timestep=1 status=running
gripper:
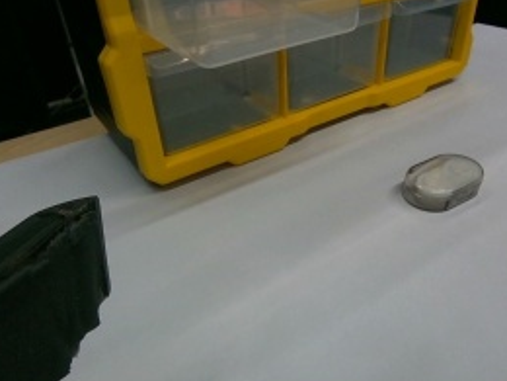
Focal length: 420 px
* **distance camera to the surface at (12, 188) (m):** 0.368
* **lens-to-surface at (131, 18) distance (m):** 0.272
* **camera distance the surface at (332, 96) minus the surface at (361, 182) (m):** 0.075
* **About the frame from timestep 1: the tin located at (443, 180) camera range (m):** 0.303
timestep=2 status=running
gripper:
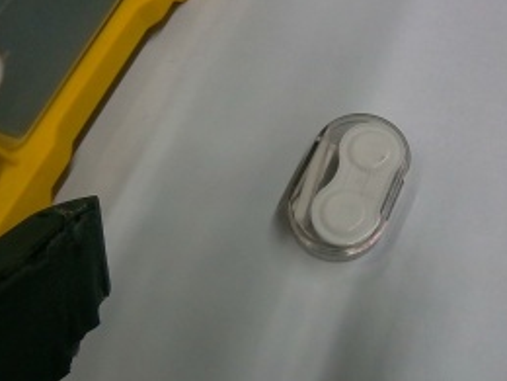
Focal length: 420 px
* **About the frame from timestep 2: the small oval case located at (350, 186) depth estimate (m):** 0.170
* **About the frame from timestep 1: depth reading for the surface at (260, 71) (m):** 0.356
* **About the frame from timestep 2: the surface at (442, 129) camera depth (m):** 0.194
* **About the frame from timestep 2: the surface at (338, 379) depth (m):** 0.158
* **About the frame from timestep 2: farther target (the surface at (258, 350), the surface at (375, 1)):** surface at (375, 1)
